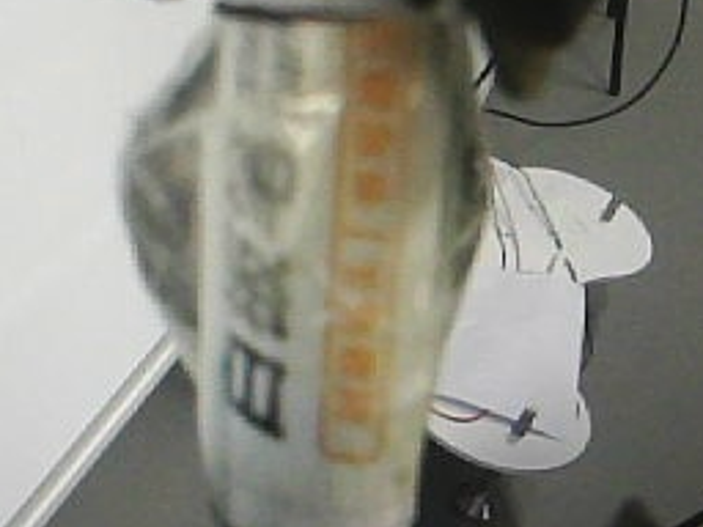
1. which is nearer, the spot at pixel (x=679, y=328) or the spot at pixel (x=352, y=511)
the spot at pixel (x=352, y=511)
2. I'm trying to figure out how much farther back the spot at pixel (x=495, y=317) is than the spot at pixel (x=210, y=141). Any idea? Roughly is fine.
1689 mm
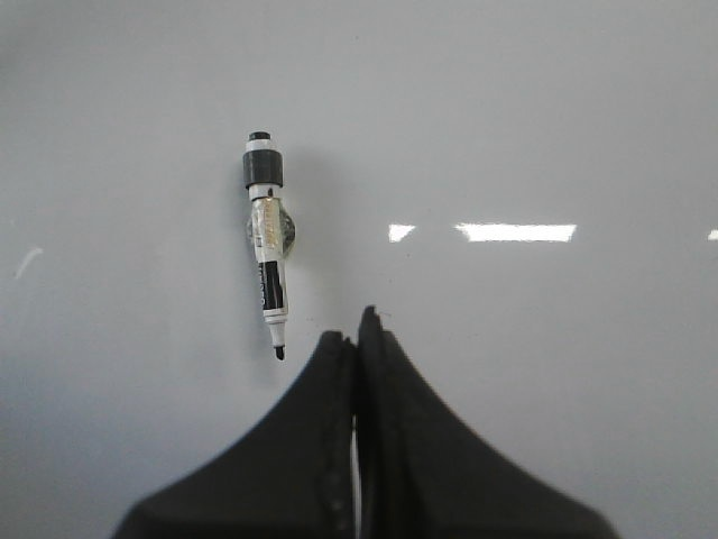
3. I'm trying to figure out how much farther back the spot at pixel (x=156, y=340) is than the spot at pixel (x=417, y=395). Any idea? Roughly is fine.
264 mm
